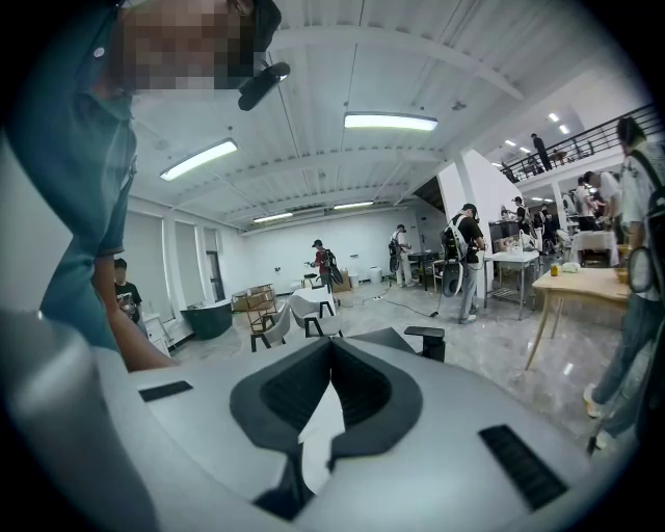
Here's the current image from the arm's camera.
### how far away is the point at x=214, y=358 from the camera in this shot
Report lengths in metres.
1.76 m

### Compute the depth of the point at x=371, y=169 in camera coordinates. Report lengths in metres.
3.12 m

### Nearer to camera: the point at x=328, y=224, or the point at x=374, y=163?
the point at x=374, y=163

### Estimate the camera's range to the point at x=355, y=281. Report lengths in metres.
5.00 m

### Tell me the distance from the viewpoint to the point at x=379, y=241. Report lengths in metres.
4.95 m

